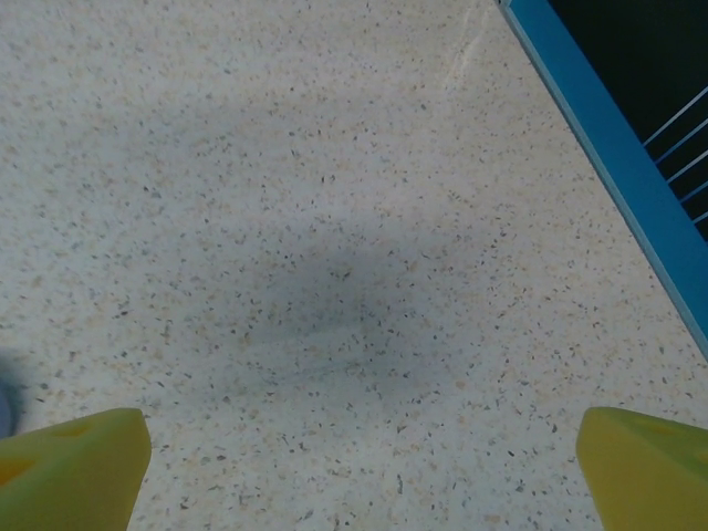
- Compute the norm of the vector from the point at (361, 347) to the point at (628, 395).
a. 7.5 cm
b. 15.0 cm
c. 59.5 cm
d. 29.9 cm
- b
- distance from camera to the point at (349, 257)?
a. 24.1 cm
b. 41.9 cm
c. 72.9 cm
d. 126.8 cm
- a
- Compared with the point at (47, 353), is the point at (687, 193) farther from the camera?
a. Yes
b. No
- a
- Give me the difference in range between the point at (417, 29) and the point at (361, 347), the first being farther.
a. 12.7 cm
b. 7.8 cm
c. 20.5 cm
d. 33.3 cm
- a
- Could you estimate how far the point at (212, 21) is from the camera?
a. 47.7 cm
b. 30.7 cm
c. 74.0 cm
- b
- Distance between the point at (687, 193) and the point at (47, 353) please
a. 79.0 cm
b. 21.7 cm
c. 41.4 cm
- c
- Camera distance of the point at (628, 395)?
a. 23.4 cm
b. 40.3 cm
- a
- So how far is the point at (212, 21) from the point at (349, 257)?
a. 4.5 cm
b. 2.1 cm
c. 9.7 cm
d. 20.8 cm
- d
